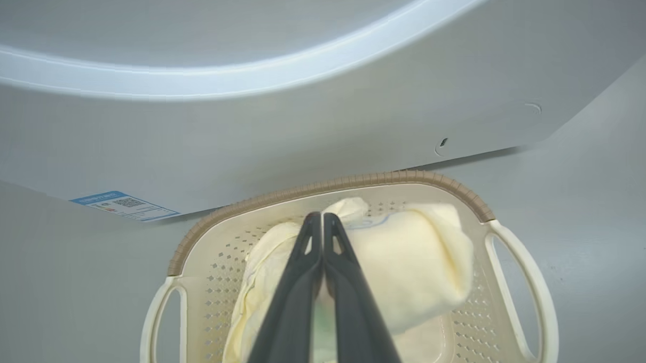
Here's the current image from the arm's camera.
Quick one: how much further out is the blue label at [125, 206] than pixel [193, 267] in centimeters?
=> 10.9 centimetres behind.
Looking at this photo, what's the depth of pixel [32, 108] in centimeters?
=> About 17.9 centimetres.
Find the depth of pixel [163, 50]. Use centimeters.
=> I'd say 18.1 centimetres.
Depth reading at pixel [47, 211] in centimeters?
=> Looks like 49.1 centimetres.
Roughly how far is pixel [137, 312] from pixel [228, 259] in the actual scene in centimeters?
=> Close to 26.1 centimetres.
